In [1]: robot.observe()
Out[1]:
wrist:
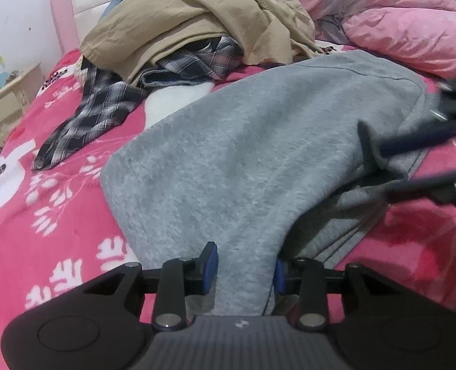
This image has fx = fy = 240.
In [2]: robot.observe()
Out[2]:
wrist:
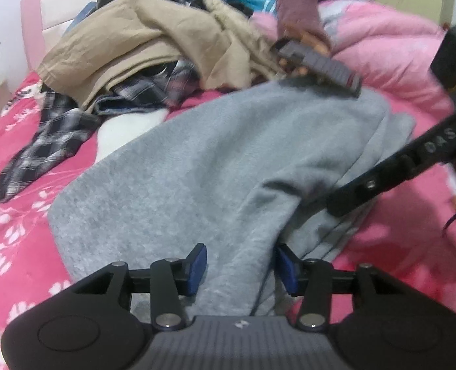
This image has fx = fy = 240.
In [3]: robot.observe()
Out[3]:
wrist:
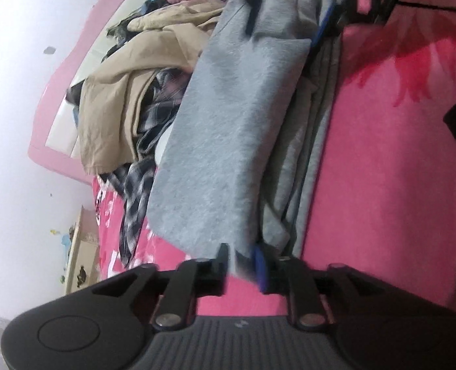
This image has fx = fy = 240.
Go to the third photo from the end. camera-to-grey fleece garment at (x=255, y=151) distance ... 0.214 metres
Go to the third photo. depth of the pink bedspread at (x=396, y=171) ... 0.122 metres
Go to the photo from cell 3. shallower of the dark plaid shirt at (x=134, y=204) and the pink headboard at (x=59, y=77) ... the dark plaid shirt
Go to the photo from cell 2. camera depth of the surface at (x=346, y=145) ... 0.242 metres
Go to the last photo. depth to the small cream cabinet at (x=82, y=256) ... 1.074 metres
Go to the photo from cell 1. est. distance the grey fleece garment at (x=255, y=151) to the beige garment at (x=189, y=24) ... 0.306 metres
